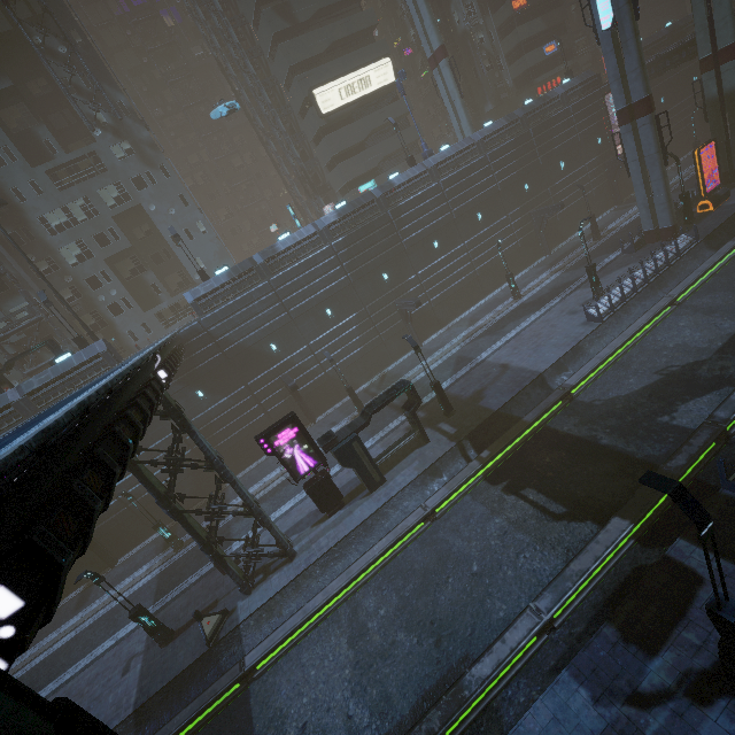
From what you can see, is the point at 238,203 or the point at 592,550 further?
the point at 238,203

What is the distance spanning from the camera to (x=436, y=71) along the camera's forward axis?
3603 cm

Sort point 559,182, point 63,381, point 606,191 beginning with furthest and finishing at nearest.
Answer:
point 606,191
point 559,182
point 63,381

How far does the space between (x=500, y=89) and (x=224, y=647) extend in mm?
61522

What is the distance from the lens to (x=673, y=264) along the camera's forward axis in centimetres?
2503

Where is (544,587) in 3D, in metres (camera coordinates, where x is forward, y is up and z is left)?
(12.12, -7.25, -5.85)

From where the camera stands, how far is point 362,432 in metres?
26.1

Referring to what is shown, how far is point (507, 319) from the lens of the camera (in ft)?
99.5

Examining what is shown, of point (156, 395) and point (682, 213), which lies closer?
point (156, 395)

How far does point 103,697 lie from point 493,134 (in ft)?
159

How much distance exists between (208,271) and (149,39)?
143ft

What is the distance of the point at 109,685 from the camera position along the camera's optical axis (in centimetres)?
1734

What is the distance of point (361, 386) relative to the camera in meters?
33.4

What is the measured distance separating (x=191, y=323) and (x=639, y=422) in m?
28.4

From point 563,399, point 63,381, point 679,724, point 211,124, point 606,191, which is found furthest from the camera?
point 211,124

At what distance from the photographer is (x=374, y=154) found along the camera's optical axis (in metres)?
42.4

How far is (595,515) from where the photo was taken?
14.1 meters

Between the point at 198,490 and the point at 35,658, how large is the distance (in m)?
12.4

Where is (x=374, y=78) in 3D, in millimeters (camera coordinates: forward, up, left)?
(40625, 31929, -825)

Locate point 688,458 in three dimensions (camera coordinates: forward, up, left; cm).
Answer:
(1342, -333, -1172)

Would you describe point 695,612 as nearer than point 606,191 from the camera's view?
Yes

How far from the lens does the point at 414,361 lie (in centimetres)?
3244

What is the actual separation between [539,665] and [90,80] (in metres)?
51.9
